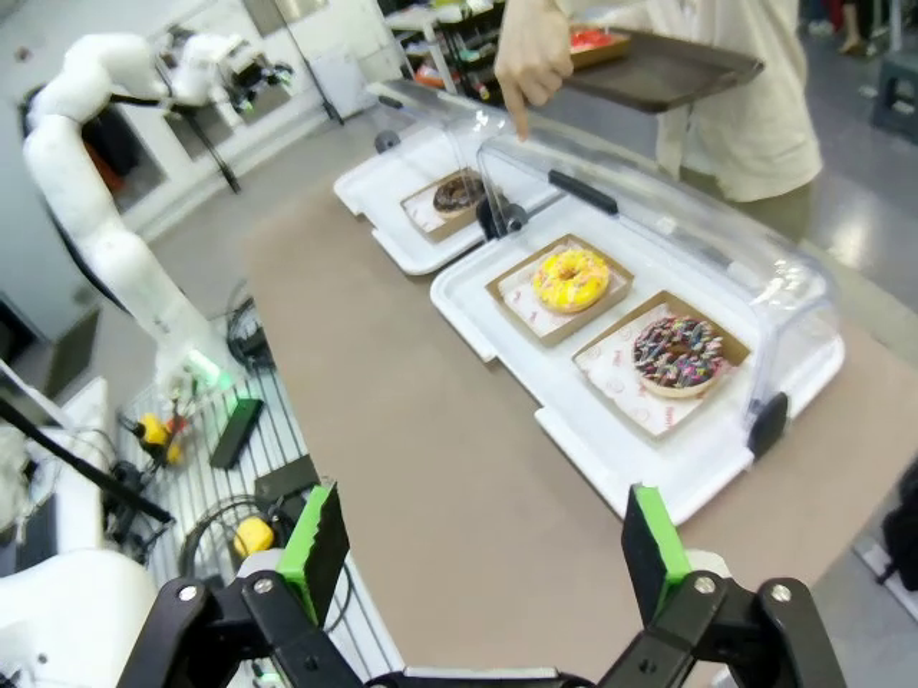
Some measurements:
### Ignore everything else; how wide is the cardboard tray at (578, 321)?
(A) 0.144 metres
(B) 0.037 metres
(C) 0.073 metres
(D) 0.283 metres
(A) 0.144 metres

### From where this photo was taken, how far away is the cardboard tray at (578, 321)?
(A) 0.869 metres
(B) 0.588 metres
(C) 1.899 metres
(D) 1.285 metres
(B) 0.588 metres

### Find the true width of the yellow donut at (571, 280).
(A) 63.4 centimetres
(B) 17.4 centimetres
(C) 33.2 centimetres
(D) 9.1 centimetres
(D) 9.1 centimetres

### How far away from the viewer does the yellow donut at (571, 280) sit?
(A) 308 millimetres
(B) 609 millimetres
(B) 609 millimetres

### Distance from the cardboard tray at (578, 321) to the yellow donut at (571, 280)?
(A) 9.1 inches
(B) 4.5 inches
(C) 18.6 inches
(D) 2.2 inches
(D) 2.2 inches

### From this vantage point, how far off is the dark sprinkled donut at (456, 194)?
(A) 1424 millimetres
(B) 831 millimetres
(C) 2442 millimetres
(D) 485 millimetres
(B) 831 millimetres

